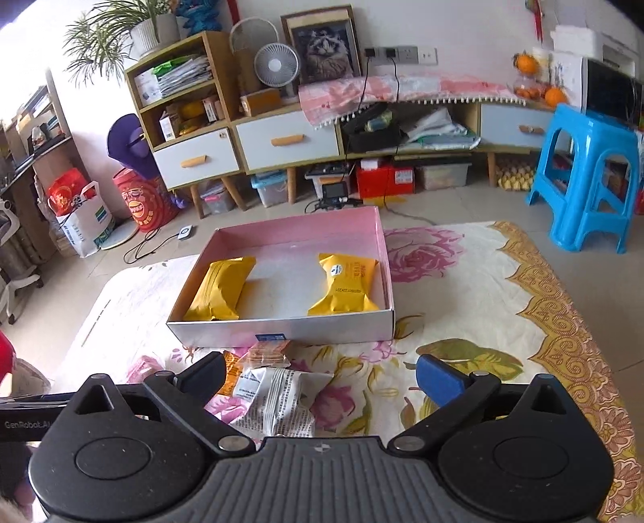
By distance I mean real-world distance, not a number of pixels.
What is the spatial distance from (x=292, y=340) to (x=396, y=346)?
10.7cm

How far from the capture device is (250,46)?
0.915m

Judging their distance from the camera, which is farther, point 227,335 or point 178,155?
point 178,155

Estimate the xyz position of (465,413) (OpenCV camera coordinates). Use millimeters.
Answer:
(37, 34, 66)

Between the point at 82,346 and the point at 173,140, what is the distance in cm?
96.9

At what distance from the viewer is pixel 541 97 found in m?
0.862

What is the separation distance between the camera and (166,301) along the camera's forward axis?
0.417 m

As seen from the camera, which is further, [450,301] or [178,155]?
[178,155]

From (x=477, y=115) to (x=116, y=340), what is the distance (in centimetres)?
125.2

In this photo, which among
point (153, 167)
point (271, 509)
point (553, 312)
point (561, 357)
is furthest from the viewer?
point (153, 167)

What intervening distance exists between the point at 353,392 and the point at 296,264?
0.207 meters

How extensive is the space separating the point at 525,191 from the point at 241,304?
1.281m

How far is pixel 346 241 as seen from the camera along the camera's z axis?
17.03 inches

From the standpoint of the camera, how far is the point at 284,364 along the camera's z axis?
0.846 ft

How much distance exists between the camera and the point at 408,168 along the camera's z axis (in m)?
1.071

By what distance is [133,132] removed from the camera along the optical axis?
102.9 centimetres

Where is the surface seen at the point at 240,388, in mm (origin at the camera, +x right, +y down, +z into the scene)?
(-80, 101, 272)

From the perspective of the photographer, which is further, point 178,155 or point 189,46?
point 178,155

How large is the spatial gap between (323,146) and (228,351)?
3.075 ft

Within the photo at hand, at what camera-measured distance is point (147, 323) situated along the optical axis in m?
0.390

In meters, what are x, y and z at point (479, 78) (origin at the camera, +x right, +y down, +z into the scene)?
(0.656, -0.865, 0.906)

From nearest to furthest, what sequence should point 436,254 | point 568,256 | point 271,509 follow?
point 271,509 < point 436,254 < point 568,256

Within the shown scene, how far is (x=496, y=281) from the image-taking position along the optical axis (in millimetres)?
330
